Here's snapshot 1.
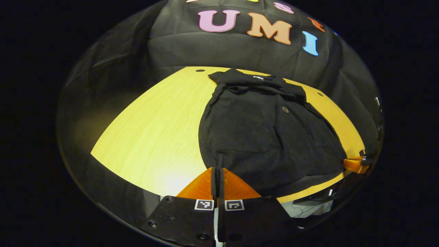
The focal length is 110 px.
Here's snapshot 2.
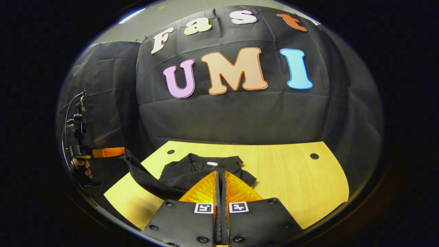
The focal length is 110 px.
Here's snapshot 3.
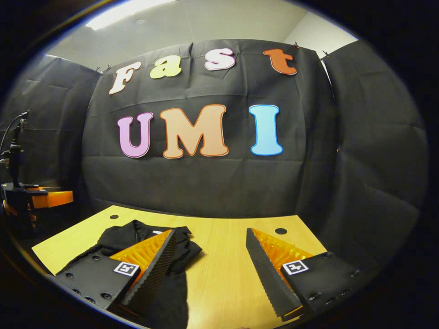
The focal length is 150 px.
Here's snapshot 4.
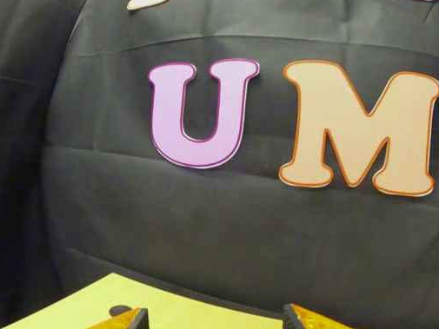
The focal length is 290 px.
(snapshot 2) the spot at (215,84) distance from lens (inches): 24.3
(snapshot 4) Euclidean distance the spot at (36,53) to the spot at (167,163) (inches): 31.0
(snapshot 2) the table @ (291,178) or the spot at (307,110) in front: table @ (291,178)
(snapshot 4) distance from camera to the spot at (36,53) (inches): 34.4
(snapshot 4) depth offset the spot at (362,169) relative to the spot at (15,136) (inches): -12.9
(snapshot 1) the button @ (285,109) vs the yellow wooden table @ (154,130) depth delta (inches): 2.2
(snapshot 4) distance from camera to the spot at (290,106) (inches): 23.8
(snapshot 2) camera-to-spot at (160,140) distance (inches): 40.4
